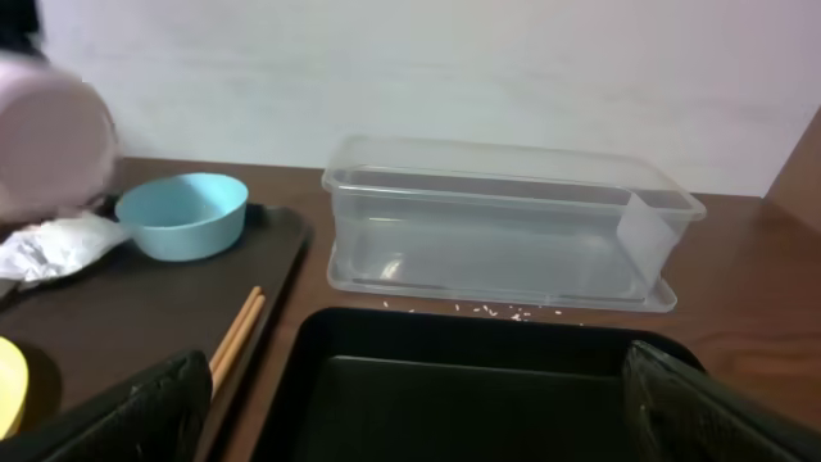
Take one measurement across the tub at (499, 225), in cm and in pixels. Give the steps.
True size ≈ 29.8 cm
Edges: (333, 211), (682, 237)
Size in pixels = √((682 - 333)² + (237 - 211)²) = 350 px
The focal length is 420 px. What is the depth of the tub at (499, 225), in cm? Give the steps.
Distance from the camera = focal length × true size / size in pixels = 420 × 29.8 / 350 = 35.8 cm
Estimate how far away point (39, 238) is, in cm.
37.0
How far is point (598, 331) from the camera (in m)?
0.296
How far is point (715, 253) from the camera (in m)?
0.479
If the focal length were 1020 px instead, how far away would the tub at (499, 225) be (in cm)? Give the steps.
Distance from the camera = focal length × true size / size in pixels = 1020 × 29.8 / 350 = 86.8 cm
